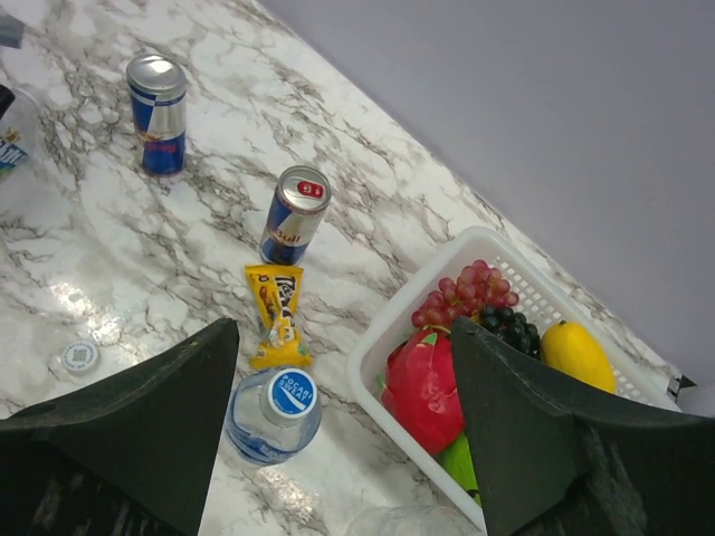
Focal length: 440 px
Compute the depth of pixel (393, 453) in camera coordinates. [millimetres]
~468 millimetres
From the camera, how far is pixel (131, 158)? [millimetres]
~514 millimetres
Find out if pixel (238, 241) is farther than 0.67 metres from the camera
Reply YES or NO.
NO
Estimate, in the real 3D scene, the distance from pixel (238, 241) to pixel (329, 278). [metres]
~0.115 metres
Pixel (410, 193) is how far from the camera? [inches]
~25.1 inches
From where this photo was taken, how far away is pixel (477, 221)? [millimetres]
~660 millimetres
